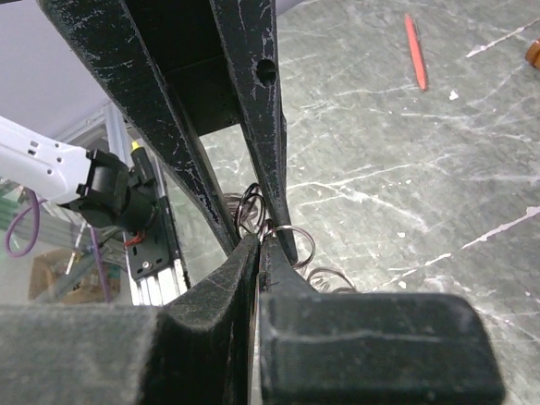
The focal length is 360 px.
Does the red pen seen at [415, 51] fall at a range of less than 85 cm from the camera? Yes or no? yes
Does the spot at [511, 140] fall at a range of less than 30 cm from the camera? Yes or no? no
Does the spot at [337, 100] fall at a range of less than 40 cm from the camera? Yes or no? no
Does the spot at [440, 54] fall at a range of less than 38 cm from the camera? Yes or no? no
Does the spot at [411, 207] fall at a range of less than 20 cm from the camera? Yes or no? no
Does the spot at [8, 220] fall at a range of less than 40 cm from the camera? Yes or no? no
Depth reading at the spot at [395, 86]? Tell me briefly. Roughly 51.1 cm.
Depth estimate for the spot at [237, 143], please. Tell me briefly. That's 57.8 cm.
